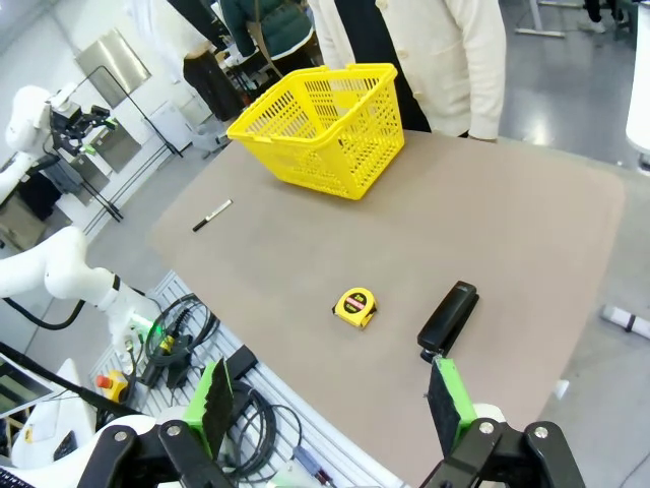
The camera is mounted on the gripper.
[request] Which way, left or right, should you tell someone standing in front of the camera and facing it to turn so the black stapler is straight ahead? Answer in JSON.
[reply] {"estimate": "left"}
[request] If the robot kept only the left half of the image, would the black stapler still be visible? Answer in JSON.
[reply] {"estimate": "no"}
